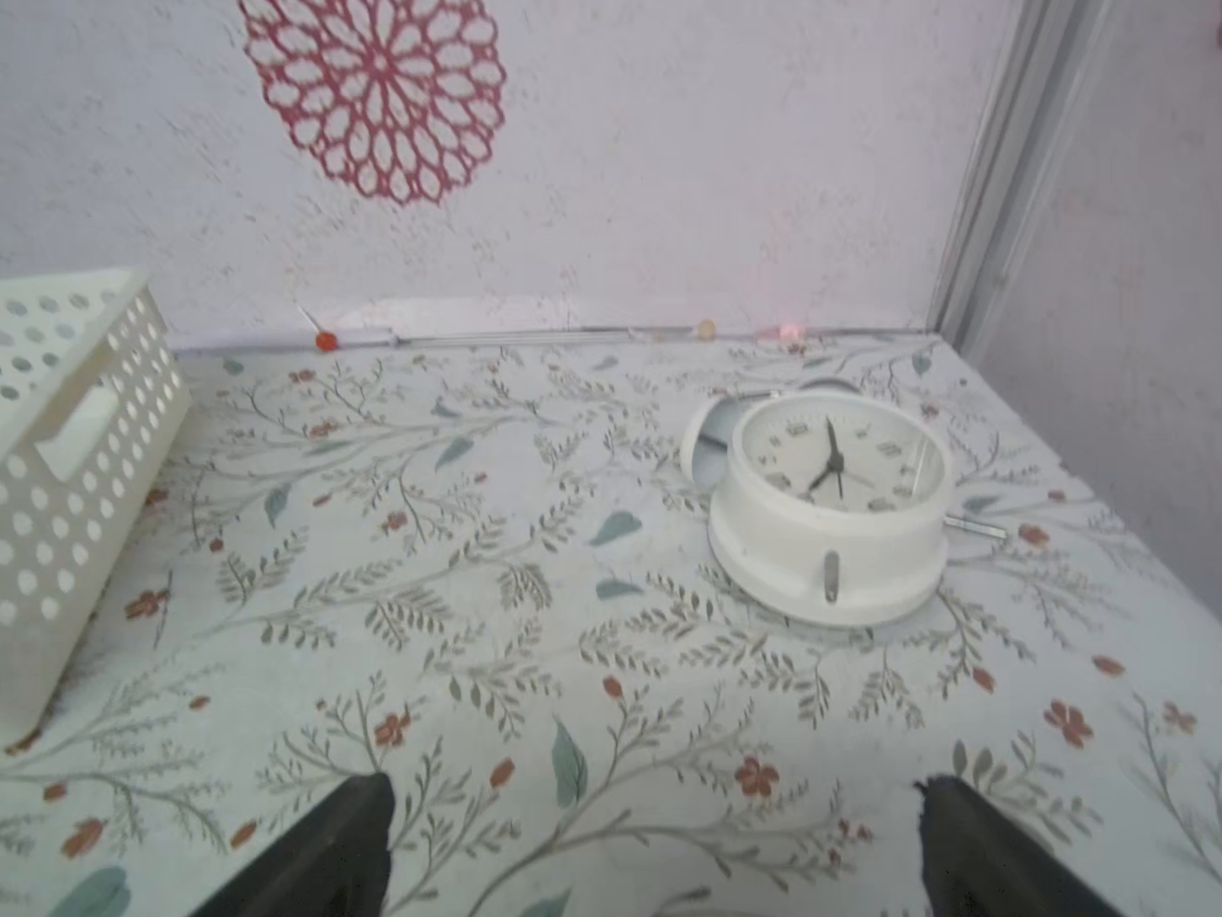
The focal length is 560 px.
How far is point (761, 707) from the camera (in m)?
0.225
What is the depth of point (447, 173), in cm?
43.2
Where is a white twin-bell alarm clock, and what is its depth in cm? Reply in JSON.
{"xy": [831, 477], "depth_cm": 27.3}
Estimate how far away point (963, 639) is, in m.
0.249
